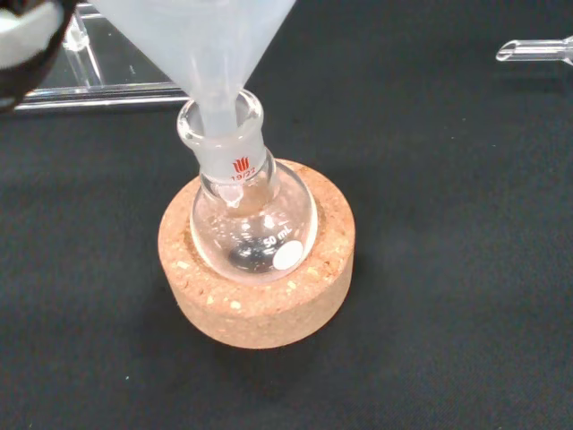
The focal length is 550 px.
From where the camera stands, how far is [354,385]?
20.6 centimetres

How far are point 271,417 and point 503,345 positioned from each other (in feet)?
0.307

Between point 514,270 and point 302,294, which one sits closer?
point 302,294

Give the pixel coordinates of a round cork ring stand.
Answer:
(260,305)

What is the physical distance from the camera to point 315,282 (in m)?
0.200

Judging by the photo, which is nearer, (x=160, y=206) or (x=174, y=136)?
(x=160, y=206)

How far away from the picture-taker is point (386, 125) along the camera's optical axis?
0.296 m

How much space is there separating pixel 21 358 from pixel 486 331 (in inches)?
7.22

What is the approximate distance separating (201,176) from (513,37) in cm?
24.8

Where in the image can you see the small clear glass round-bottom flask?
(252,224)

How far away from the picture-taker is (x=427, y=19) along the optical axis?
359 millimetres

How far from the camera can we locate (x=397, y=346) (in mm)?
215

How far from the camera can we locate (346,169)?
0.276m

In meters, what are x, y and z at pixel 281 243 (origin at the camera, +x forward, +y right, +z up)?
(0.200, -0.003, -0.010)

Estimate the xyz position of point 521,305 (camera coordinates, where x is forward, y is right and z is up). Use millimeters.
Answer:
(225, 95, -37)

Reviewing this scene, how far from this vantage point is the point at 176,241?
0.697 feet

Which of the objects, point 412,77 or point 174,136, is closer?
point 174,136

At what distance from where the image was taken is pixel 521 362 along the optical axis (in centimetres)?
20.9

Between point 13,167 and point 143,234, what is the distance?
8.7cm
